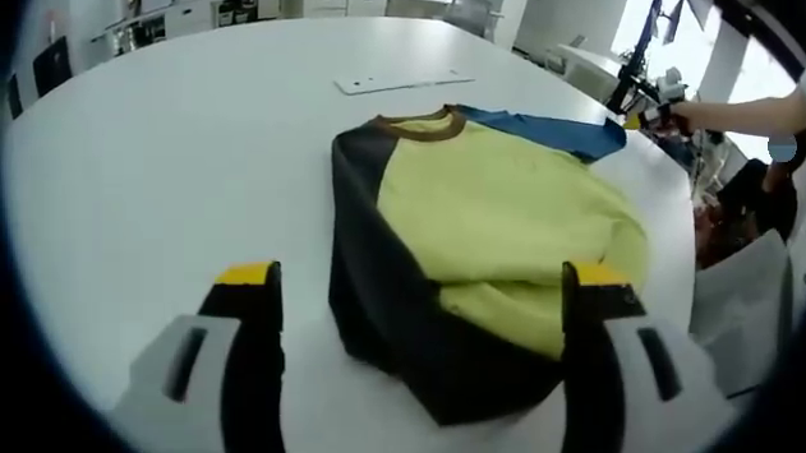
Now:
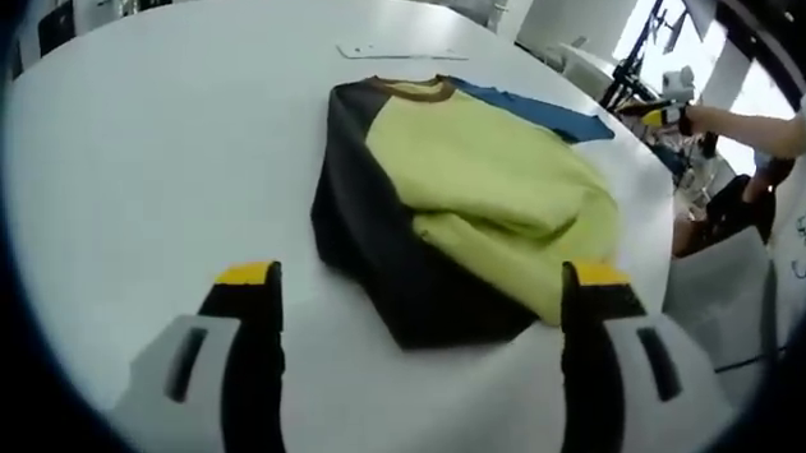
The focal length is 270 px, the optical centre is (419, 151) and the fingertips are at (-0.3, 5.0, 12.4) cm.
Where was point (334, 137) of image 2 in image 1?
[341, 203]
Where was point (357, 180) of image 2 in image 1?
[372, 255]
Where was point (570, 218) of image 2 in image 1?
[598, 258]
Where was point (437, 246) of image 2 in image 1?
[468, 320]
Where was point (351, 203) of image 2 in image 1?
[369, 282]
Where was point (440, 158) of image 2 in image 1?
[459, 212]
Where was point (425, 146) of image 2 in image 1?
[443, 197]
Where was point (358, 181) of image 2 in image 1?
[374, 256]
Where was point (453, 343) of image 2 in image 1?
[490, 416]
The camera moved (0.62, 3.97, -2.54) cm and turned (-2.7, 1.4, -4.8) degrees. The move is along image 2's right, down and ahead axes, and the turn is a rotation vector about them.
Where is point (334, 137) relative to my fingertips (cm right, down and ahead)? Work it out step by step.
In image 1: (341, 203)
Lens distortion: small
Without the rotation = (341, 203) rotated by (2.7, -1.4, 4.8) degrees = (331, 183)
Parallax in y = 183 - 137 = 46 px
Pixels from centre = 183 - 151 = 32 px
Depth = (focal length × move down - pixels from centre × move ahead) / parallax = (270 × 3.97 - 32 × (-2.54)) / 46 = (1071.9 - (-81.28)) / 46 = 1153.18 / 46 = 25.1 cm
Right of the camera ≈ -8.2 cm
Down from the camera ≈ -1.4 cm
From the fingertips = (right, down, depth) - fingertips = (-8.2, -1.4, 25.1) - (-0.3, 5.0, 12.4) = (-7.9, -6.4, 12.7) cm
Would closing now pinch that exact spot? no
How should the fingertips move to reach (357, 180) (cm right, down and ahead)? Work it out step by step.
In image 1: (372, 255)
Lens distortion: too large to triangulate
Estimated depth ≈ 20.5 cm
Right of the camera = (x - centre x) × depth / focal length = (357 - 419) × 20.5 / 270 = -4.7 cm
Down from the camera = (y - centre y) × depth / focal length = (180 - 151) × 20.5 / 270 = 2.2 cm
From the fingertips = (right, down, depth) - fingertips = (-4.7, 2.2, 20.5) - (-0.3, 5.0, 12.4) = (-4.4, -2.8, 8.1) cm
Would closing now pinch that exact spot? no
